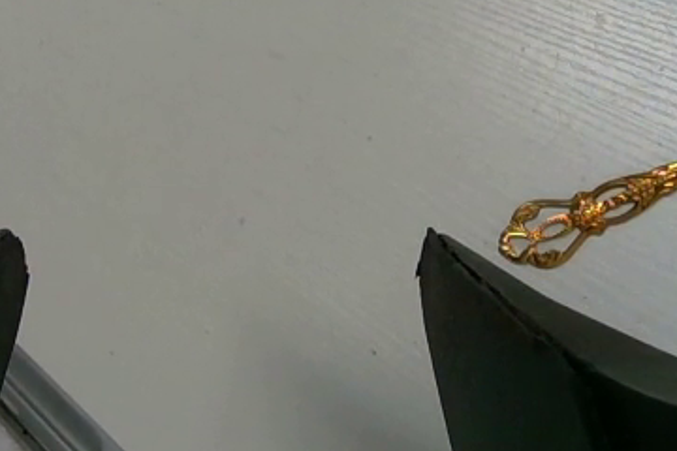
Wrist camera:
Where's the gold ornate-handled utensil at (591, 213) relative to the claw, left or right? To bring the tool in line with the gold ornate-handled utensil at (591, 213), nudge it right.
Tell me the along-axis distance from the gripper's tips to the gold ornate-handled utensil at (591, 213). The axial distance from the jaws to the gold ornate-handled utensil at (591, 213) is 3.0 in.
